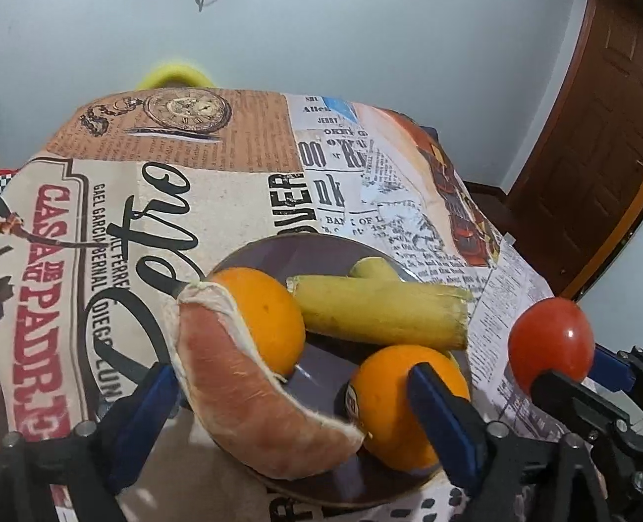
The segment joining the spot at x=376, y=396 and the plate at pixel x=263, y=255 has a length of 13.1 cm.
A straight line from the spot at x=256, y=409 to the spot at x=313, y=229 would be 19.7 cm long.
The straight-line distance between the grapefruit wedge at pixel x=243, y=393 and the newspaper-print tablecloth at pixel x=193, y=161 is 29.3 cm.
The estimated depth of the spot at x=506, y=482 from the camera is 4.6 cm.
